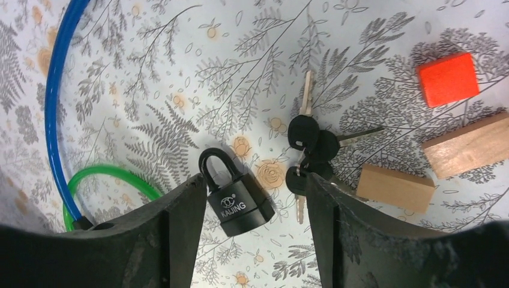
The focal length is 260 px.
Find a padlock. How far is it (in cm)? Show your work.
Position in the image: (238, 201)
Endpoints: (211, 147), (253, 229)
Size in the image = √((253 - 211)² + (229 - 147)²) = 92 px
Physical size ≈ 8.9 cm
Depth = focal length × physical size / size in the image = 260 × 8.9 / 92 = 25.2 cm
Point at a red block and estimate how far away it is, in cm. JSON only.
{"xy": [448, 78], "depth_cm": 14.8}
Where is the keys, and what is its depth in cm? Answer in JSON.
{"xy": [309, 147], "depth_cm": 20.9}
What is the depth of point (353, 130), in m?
0.205
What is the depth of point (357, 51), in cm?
18.5
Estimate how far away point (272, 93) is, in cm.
22.2
